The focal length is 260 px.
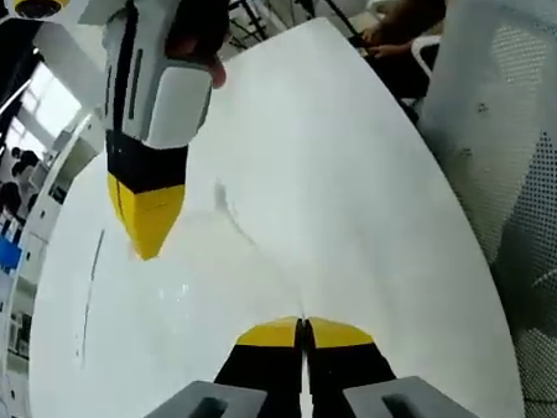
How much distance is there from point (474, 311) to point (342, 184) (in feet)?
0.528

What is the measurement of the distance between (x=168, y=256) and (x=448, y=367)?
12.25 inches

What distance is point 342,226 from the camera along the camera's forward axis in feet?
0.716

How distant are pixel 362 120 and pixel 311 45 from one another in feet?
0.935

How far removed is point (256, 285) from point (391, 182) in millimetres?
151

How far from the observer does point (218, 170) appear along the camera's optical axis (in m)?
0.347

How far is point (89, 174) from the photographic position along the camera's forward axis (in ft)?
2.493

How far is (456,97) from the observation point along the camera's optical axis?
16.0cm

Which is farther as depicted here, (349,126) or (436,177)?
(349,126)

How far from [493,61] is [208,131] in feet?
1.349

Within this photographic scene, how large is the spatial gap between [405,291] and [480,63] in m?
0.176

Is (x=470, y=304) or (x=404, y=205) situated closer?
(x=470, y=304)

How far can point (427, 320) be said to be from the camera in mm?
147

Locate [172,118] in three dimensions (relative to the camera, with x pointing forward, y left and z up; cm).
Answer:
(9.2, 4.2, 3.5)

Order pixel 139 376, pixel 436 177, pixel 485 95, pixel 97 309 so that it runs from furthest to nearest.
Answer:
pixel 97 309, pixel 139 376, pixel 436 177, pixel 485 95

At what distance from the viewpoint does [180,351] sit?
226 mm

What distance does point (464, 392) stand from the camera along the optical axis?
0.348 feet

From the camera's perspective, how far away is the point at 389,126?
0.248 metres

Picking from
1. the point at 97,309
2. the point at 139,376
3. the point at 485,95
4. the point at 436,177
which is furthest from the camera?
the point at 97,309

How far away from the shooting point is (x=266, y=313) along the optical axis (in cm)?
20.9

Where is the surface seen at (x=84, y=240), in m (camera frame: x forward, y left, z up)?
(0.491, 0.458, -0.078)

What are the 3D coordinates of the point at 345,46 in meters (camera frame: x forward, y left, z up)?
(0.382, -0.113, 0.283)
